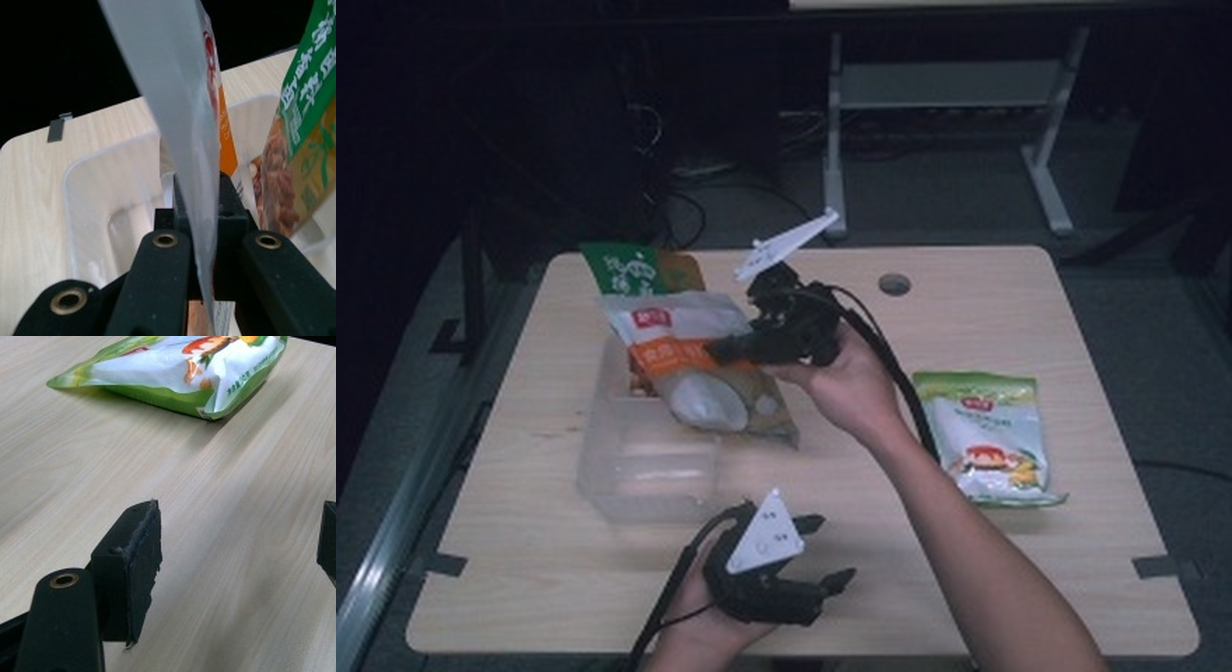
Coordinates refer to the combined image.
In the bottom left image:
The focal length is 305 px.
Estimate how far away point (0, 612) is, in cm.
16.2
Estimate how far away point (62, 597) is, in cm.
6.1
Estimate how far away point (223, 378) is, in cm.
22.8
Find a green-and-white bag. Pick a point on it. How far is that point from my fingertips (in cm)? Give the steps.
Where the fingertips would meet: pixel (240, 524), depth ~ 11.4 cm
Green-and-white bag: pixel (184, 363), depth ~ 24.0 cm
Ahead = object depth - fingertip depth = 24.0 - 11.4 = 12.6 cm
Right of the fingertips ~ -3.4 cm
Down from the fingertips ~ -11.9 cm
Straight-line distance = sqrt(ahead**2 + right**2 + down**2) = sqrt(12.6**2 + (-3.4)**2 + (-11.9)**2) = 17.7 cm
